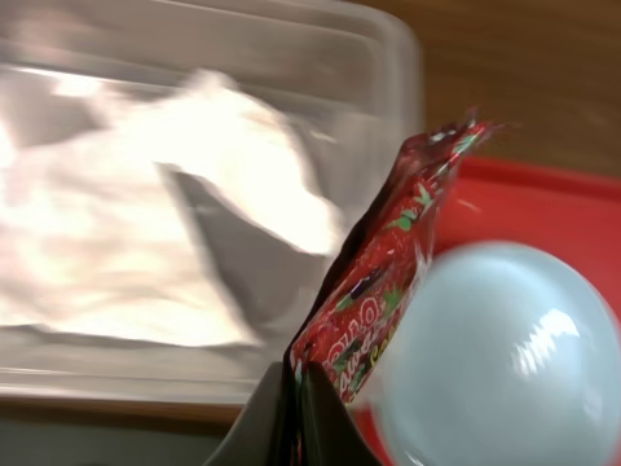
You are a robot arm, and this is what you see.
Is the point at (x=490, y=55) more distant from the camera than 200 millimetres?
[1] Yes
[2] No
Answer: 1
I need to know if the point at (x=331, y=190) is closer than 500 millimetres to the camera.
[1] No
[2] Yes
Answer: 2
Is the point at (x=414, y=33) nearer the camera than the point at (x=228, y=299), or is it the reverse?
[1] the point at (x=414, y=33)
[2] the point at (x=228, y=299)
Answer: 2
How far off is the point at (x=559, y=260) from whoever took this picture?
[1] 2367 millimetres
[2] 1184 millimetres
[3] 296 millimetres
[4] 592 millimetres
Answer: 3
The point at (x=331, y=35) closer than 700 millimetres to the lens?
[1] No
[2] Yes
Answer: 2
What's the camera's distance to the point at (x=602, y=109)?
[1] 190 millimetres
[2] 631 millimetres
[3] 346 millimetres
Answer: 3
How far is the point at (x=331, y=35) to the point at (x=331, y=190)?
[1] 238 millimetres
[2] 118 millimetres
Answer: 2
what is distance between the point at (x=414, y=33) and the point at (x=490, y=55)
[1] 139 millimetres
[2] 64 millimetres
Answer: 2
